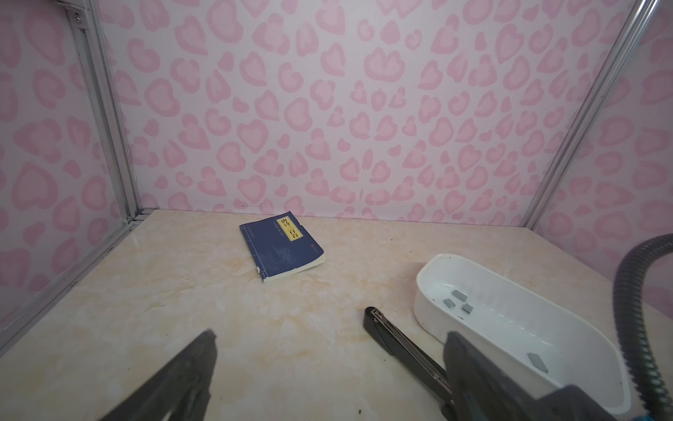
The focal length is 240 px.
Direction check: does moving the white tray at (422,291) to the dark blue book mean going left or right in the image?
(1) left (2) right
1
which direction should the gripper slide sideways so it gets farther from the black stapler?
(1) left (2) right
1
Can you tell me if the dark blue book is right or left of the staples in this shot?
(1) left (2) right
1
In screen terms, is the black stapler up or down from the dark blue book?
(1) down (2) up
1
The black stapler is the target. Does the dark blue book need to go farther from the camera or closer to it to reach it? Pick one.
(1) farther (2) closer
2
